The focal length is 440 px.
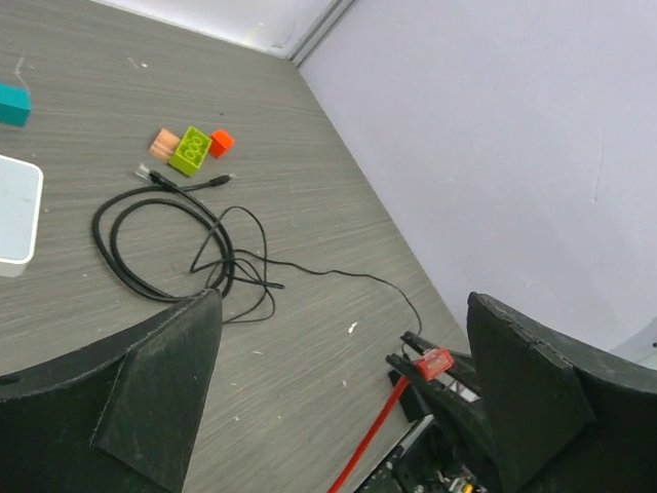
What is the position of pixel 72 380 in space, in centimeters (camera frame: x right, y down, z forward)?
(-4.3, 2.2, 7.5)

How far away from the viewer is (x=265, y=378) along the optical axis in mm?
467

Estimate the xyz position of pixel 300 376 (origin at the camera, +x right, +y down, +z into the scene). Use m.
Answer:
(-0.031, 0.146, 0.500)

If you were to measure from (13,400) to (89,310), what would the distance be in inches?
14.36

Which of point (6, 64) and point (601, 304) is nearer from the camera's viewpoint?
point (6, 64)

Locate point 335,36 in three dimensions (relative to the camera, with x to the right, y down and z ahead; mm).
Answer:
(15, -434, 917)

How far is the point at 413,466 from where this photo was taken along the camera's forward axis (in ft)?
1.726

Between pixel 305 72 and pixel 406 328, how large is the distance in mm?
602

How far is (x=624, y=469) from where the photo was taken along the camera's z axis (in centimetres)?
6.3

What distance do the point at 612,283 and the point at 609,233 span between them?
8.2 centimetres

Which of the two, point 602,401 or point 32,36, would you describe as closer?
point 602,401

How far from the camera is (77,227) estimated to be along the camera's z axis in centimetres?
42.0

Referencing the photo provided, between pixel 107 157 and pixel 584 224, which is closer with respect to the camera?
pixel 107 157

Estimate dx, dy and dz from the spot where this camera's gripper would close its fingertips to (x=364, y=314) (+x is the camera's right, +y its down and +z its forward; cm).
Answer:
(4.8, 8.0, 49.5)

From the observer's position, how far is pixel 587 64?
0.670m

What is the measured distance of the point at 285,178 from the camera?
69.5cm

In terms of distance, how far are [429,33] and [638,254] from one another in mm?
521

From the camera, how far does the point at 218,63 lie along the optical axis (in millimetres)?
745

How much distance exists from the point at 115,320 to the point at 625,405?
16.03 inches

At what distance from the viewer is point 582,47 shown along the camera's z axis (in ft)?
2.201

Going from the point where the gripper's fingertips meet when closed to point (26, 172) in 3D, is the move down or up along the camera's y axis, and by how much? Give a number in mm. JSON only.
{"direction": "up", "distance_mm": 83}

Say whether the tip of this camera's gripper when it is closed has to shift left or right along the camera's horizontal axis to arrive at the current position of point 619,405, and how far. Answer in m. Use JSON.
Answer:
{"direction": "right", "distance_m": 0.039}

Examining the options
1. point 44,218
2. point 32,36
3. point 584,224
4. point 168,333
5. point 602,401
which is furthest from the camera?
point 584,224

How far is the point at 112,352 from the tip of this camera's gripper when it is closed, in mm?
75

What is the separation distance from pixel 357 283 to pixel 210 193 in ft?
0.829

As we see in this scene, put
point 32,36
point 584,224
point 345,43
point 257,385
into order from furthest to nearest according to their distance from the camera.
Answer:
point 345,43
point 584,224
point 32,36
point 257,385

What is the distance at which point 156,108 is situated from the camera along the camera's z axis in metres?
0.581
